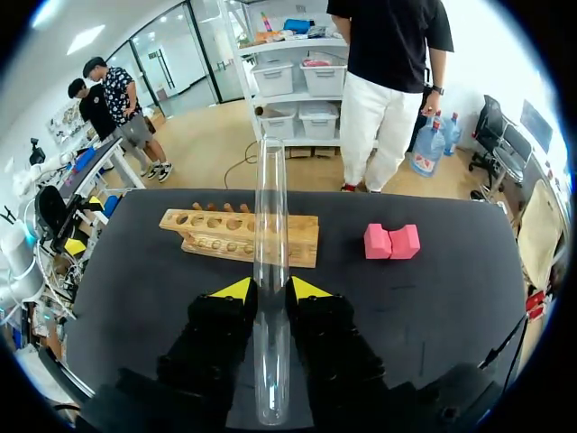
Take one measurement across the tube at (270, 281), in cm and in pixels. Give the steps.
Physical size ~ 1.7 cm
Edge pixels: (256, 281), (286, 281)
Apparent size = 286 - 256 = 30 px
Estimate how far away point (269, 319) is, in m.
0.10
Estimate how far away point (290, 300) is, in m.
0.09
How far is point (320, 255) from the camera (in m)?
0.28
